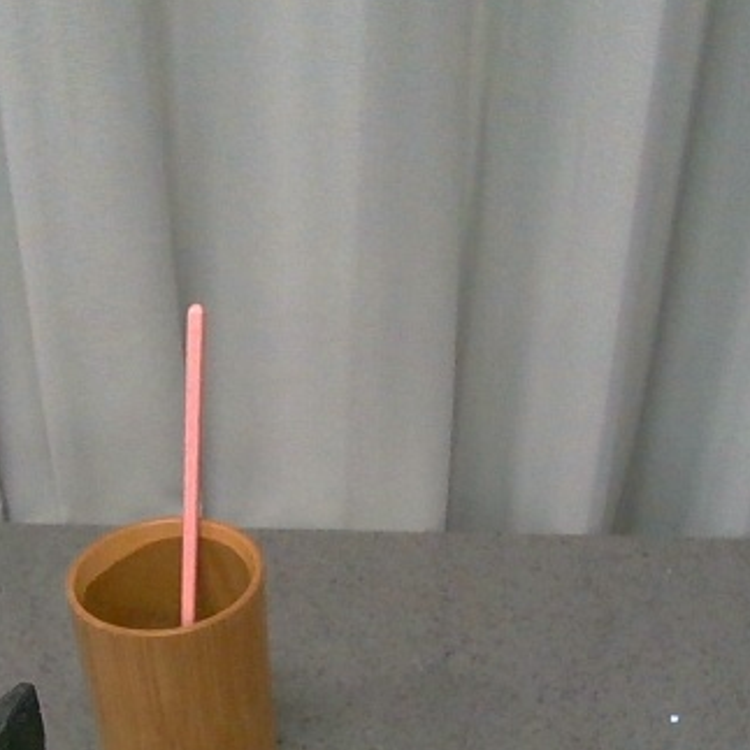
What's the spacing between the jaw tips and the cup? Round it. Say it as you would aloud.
Eleven inches.
